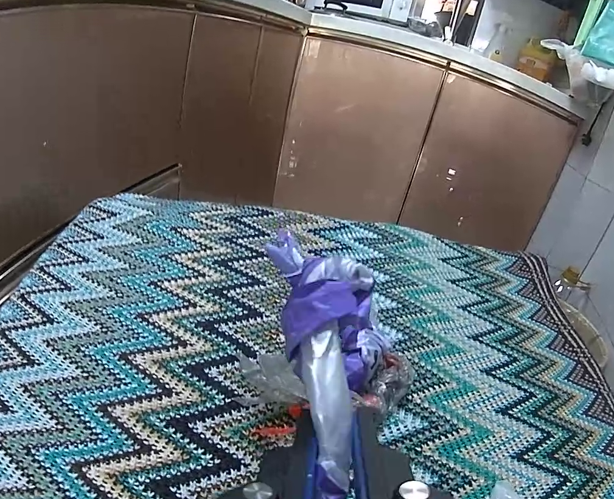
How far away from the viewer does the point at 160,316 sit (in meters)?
0.27

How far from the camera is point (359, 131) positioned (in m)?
1.16

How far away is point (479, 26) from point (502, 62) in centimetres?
20.0

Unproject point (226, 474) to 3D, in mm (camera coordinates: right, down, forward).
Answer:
(-47, 121, 175)

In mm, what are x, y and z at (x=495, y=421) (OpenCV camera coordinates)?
(143, 126, 235)

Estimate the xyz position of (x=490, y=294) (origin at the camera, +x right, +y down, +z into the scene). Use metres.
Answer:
(0.210, 0.045, 0.391)

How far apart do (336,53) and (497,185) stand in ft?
2.17

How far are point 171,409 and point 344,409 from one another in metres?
0.15

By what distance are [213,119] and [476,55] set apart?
2.545 ft

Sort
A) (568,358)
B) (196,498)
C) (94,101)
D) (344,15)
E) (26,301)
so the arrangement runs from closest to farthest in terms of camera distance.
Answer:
(196,498)
(26,301)
(568,358)
(94,101)
(344,15)

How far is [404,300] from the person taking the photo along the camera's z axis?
13.64 inches

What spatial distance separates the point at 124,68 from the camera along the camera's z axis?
1.517ft

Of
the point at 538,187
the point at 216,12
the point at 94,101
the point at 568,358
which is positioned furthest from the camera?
the point at 538,187

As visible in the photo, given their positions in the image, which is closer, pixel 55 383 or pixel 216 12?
pixel 55 383

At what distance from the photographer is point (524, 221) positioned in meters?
1.10

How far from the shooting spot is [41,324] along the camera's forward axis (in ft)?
0.78

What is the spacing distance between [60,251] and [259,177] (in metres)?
0.88

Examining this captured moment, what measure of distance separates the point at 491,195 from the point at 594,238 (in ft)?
1.20

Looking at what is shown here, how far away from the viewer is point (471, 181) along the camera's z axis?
3.657 ft

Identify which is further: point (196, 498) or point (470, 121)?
point (470, 121)

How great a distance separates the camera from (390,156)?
46.09 inches

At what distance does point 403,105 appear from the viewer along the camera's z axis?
108.4cm

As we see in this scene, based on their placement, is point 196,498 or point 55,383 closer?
point 196,498
